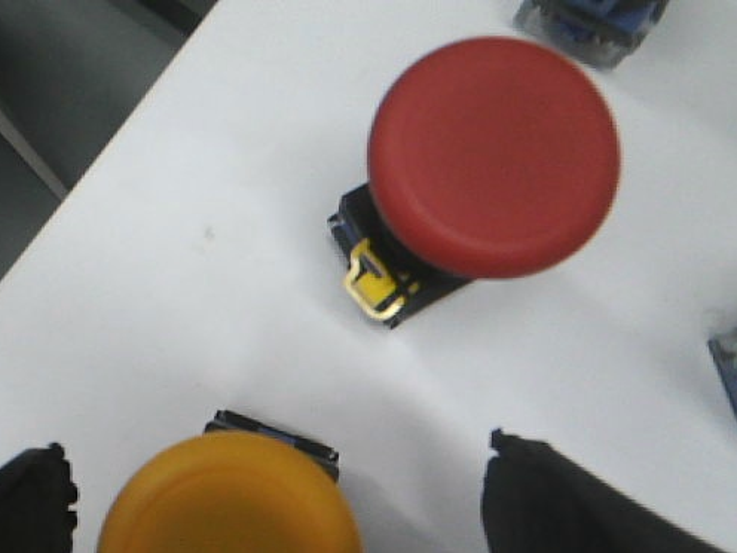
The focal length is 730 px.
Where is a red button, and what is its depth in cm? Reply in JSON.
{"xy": [494, 147], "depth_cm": 11.0}
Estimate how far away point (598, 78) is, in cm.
19.0
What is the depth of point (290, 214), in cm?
18.6
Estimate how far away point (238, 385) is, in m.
0.181
